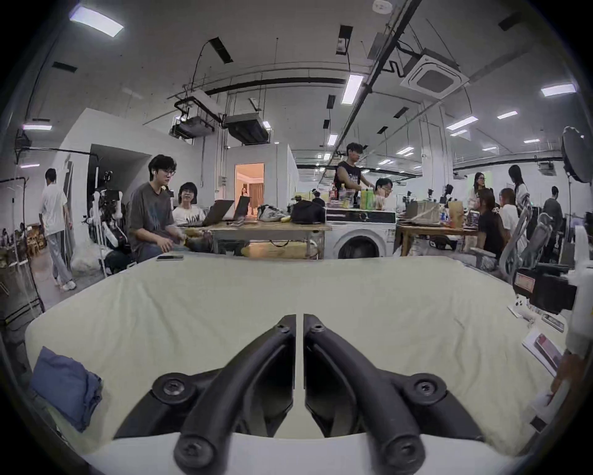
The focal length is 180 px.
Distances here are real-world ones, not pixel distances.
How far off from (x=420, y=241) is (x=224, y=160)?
683.6 cm

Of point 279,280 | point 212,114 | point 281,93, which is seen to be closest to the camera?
point 279,280

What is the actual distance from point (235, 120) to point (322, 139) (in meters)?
4.828

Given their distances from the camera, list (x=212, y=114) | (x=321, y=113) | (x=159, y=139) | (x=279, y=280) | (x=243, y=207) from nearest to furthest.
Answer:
(x=279, y=280) < (x=243, y=207) < (x=159, y=139) < (x=212, y=114) < (x=321, y=113)

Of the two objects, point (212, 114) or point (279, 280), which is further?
point (212, 114)

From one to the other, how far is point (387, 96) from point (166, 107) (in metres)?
7.662

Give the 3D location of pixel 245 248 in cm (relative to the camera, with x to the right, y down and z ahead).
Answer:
(-52.9, 10.3, 176.1)

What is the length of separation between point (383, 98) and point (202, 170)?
7.166 meters

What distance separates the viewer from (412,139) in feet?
18.445

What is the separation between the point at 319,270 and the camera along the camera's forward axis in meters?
0.819

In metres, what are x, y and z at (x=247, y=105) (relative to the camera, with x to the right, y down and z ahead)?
(-1.933, -5.206, 5.472)

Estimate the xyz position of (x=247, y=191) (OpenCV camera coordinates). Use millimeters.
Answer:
(-1887, -1798, 6474)

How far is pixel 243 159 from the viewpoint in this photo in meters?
5.776

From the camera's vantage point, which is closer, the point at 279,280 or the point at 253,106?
the point at 279,280

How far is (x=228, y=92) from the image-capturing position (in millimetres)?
4437

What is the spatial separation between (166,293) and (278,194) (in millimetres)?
5873

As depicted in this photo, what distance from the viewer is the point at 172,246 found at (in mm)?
1073

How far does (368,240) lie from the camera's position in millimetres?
1315

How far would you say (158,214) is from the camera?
45.57 inches

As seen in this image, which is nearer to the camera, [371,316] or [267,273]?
[371,316]

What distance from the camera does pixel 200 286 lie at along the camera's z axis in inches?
22.97

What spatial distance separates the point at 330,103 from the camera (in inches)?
225.75

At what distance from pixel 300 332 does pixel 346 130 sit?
680.3cm
